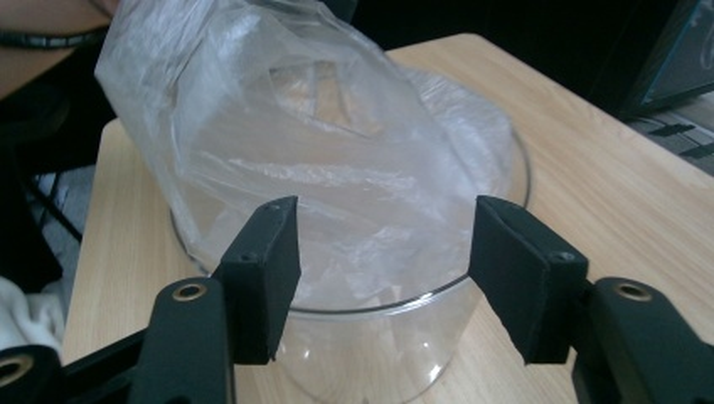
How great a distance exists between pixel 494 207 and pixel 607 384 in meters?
0.044

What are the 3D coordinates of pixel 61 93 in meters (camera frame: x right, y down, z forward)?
(-0.301, -0.111, 0.371)

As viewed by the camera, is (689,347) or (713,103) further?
(713,103)

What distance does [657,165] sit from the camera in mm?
374

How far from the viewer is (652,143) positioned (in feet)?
1.304

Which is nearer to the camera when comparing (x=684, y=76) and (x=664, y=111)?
(x=684, y=76)

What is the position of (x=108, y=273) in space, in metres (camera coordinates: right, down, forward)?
(-0.227, 0.066, 0.333)

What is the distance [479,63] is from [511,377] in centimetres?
45.7

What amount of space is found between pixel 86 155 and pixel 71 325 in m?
1.243

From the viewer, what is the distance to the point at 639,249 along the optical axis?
0.306 meters

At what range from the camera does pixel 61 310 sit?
13.54 inches

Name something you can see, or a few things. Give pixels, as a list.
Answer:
- bag [295,143]
- beaker [398,307]

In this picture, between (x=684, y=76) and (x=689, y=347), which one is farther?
(x=684, y=76)

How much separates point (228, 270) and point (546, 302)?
0.061 meters

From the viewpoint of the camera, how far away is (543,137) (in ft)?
1.376

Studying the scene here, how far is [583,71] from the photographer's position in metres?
1.296

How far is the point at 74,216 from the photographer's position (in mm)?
1359

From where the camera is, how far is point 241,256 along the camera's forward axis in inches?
2.77
